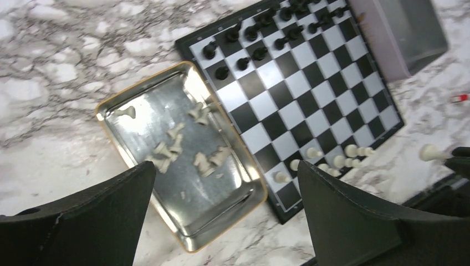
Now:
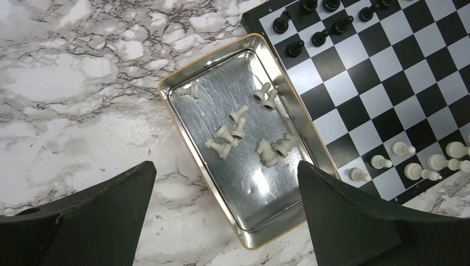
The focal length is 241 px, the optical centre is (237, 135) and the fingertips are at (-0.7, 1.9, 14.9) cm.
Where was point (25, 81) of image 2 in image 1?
out of view
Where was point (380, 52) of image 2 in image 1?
[292, 75]
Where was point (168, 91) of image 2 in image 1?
[105, 112]
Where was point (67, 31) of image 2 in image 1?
out of view
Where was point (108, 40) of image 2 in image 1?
[36, 63]
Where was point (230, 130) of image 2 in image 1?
[168, 147]
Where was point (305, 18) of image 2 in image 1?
[231, 45]
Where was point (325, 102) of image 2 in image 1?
[250, 117]
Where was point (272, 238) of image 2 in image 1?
[211, 239]
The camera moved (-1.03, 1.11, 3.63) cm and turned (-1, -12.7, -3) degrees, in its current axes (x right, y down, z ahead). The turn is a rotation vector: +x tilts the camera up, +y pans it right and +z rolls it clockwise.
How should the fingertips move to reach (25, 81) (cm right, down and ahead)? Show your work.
In image 1: out of view, so can't triangulate
Depth by eye ≈ 26.0 cm
Right of the camera ≈ -23.1 cm
Down from the camera ≈ -6.0 cm
Offset = (right, down, depth) - fingertips = (-23.1, -6.0, 26.0) - (-0.7, 1.9, 14.9) = (-22.4, -7.9, 11.1) cm
Is that point where the fingertips would close? no
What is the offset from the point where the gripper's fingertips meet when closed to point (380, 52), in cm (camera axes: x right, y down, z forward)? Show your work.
In image 1: (292, 75)
Lens distortion: small
Without the rotation = (292, 75) rotated by (1, 12.7, 3) degrees = (356, 70)
Shift in x = 356 - 380 = -24 px
Pixels from centre = 356 - 237 = 119 px
Depth = (focal length × move right - pixels from centre × move ahead) / shift = (241 × (-1.03) - 119 × 3.63) / (-24) = (-248.23 - 431.97) / (-24) = -680.2 / (-24) = 28.3 cm
Right of the camera ≈ 17.0 cm
Down from the camera ≈ -9.9 cm
Offset = (right, down, depth) - fingertips = (17.0, -9.9, 28.3) - (-0.7, 1.9, 14.9) = (17.7, -11.8, 13.4) cm
Is that point where the fingertips would close? no
